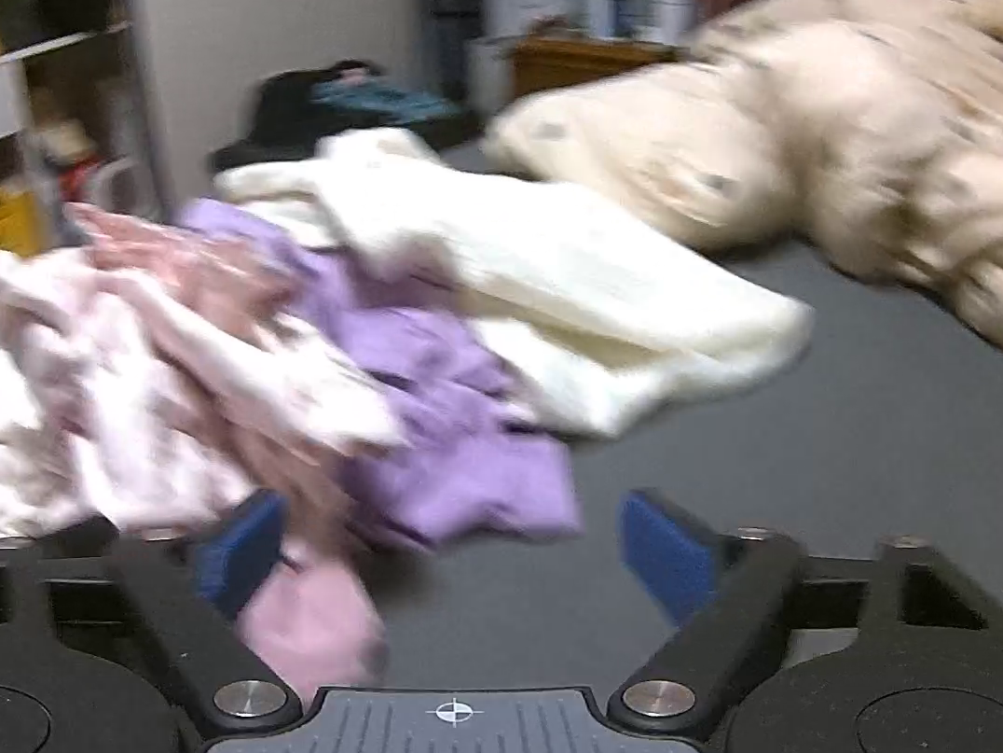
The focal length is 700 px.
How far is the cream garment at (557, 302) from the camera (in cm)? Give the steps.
True size ≈ 32.0 cm
Opposite edges: (297, 162), (723, 392)
Size in the image = √((723 − 297)² + (392 − 162)²) = 484 px
Depth = focal length × true size / size in the image = 700 × 32.0 / 484 = 46.3 cm
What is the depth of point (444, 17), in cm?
209.0
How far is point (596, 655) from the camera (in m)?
0.277
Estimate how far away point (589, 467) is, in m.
0.383
